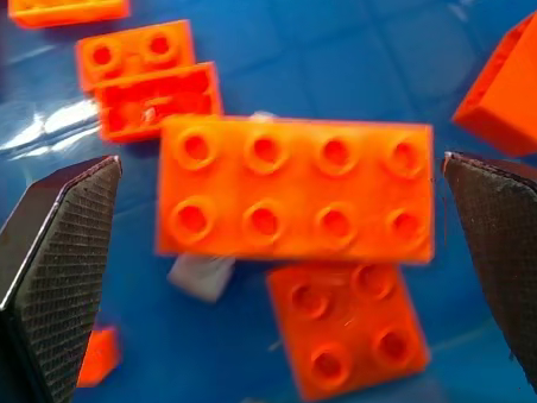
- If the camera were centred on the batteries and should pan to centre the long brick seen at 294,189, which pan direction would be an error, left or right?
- left
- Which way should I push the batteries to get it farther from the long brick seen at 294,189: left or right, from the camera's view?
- left
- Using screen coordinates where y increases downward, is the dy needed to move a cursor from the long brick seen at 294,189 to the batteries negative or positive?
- positive
